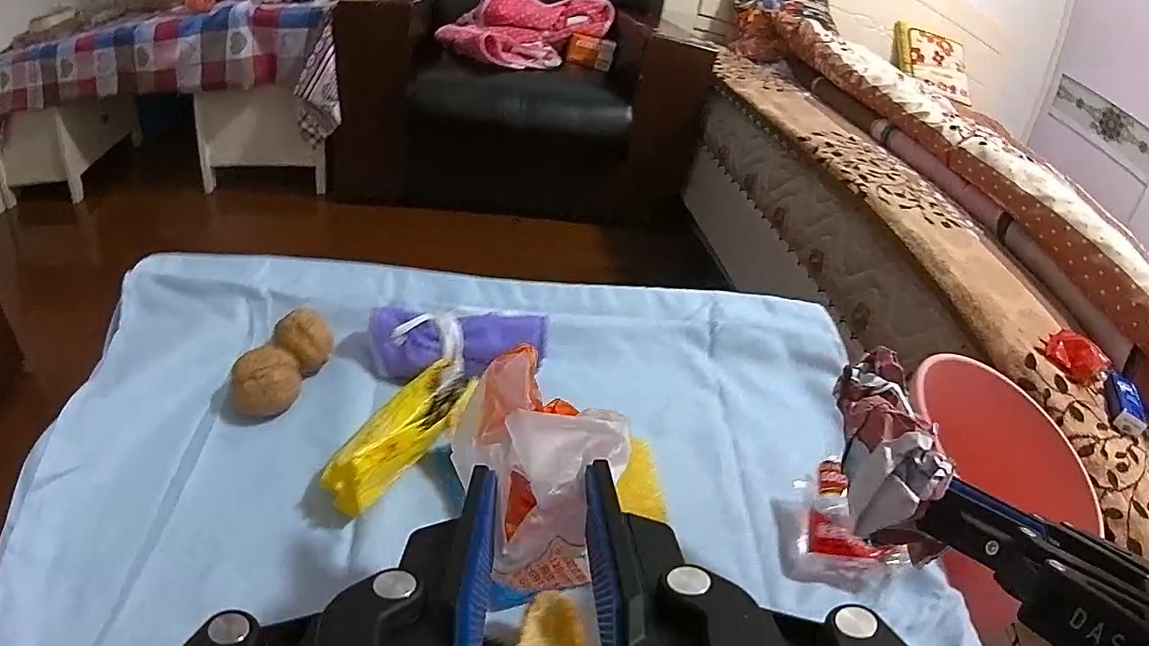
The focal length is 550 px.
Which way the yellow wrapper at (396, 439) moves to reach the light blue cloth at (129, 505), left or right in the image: left.
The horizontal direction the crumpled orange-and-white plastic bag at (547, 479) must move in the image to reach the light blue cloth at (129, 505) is left.
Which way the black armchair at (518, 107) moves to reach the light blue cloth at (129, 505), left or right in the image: left.
